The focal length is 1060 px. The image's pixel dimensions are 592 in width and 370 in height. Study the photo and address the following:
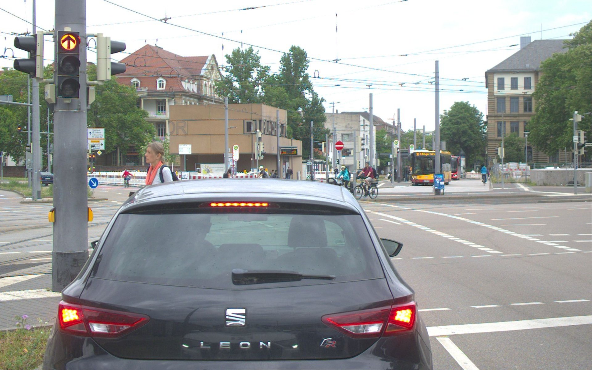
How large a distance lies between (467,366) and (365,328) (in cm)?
416

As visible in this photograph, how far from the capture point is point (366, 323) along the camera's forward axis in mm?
4289

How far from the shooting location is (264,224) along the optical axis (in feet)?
15.6

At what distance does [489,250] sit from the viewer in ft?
69.7

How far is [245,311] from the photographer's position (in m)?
4.21

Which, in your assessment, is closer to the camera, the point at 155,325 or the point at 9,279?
the point at 155,325

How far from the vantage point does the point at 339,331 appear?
426cm

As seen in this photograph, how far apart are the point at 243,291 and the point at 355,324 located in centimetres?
50

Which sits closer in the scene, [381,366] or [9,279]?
[381,366]

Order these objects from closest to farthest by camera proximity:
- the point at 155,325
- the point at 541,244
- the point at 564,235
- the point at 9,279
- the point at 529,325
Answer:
the point at 155,325 → the point at 529,325 → the point at 9,279 → the point at 541,244 → the point at 564,235

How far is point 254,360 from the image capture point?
4173mm

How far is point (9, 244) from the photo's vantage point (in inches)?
896

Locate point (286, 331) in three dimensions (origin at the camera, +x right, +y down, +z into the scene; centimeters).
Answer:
(-3, 59, 417)

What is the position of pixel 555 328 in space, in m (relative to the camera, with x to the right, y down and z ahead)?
(2.58, 1.45, 10.43)

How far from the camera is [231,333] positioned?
417 centimetres

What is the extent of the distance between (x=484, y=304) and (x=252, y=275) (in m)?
8.48

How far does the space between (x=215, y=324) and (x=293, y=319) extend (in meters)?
0.32

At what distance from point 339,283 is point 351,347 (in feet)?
1.08

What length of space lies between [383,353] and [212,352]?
27.8 inches

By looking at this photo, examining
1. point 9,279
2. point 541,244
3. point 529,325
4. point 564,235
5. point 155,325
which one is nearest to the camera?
point 155,325

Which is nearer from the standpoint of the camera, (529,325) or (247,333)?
(247,333)

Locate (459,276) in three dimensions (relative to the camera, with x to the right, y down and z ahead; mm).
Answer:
(2478, 1412, 15848)

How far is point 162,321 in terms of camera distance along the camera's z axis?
4.20 m
